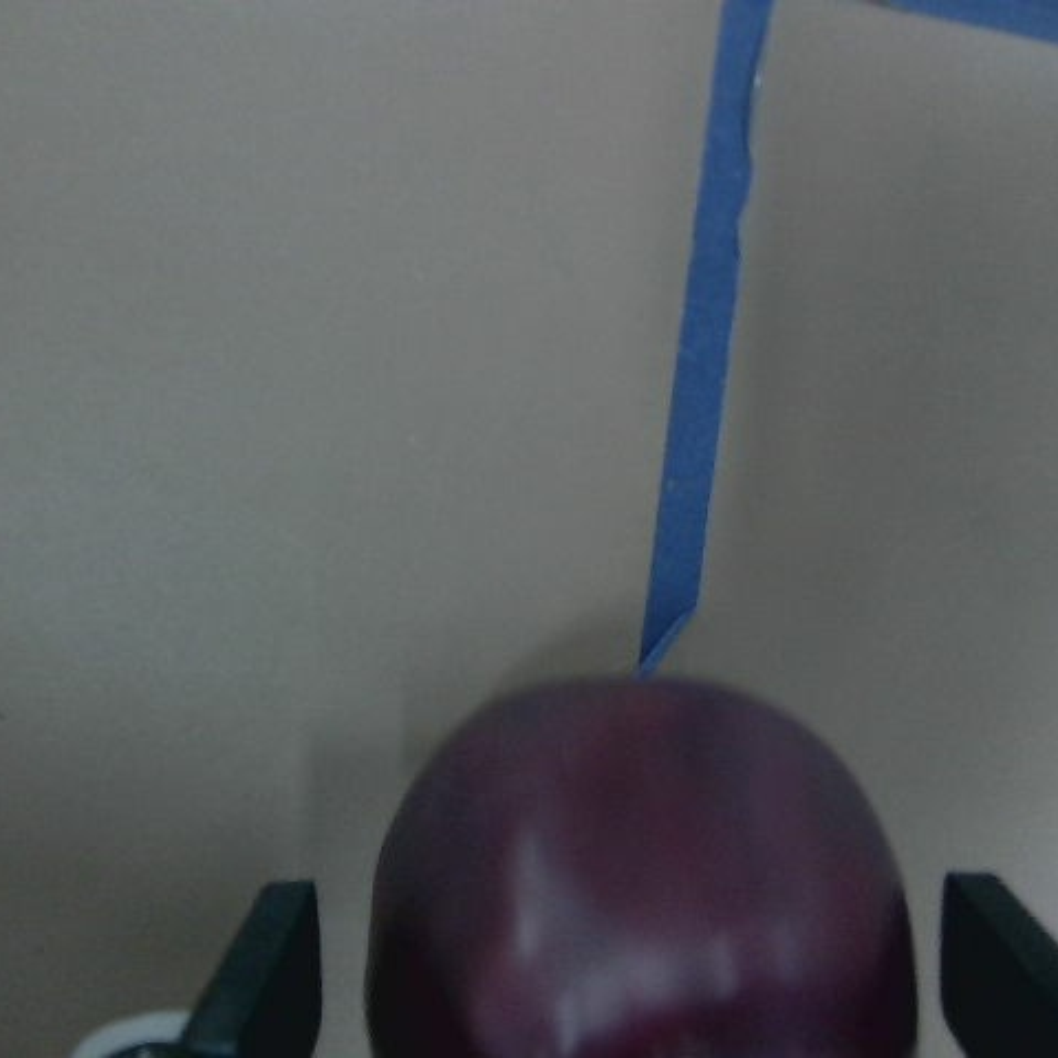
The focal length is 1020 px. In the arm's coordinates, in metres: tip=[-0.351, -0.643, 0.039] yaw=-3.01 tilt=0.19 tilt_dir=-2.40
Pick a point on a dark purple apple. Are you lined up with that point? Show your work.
Dark purple apple: pixel (629, 869)
Spot straight below the gripper: (623, 899)
Error right in the picture ≈ -0.001 m
Error up in the picture ≈ 0.007 m
Picture right, in the arm's axes = (cos(yaw), sin(yaw)) = (cos(-3.01), sin(-3.01)) = (-0.991, -0.131)
Picture up, in the arm's axes = (-sin(yaw), cos(yaw)) = (0.131, -0.991)
Move = error right × picture right + error up × picture up = -0.001 × (-0.991, -0.131) + 0.007 × (0.131, -0.991) = (0.002, -0.007) m
Goal = tip + move = (-0.351, -0.643) + (0.002, -0.007) = (-0.349, -0.650) m
Length of the move = √(0.002² + (-0.007)²) = 0.007 m
Lined up (within 0.02 m)? 0.007 < 0.02, so yes
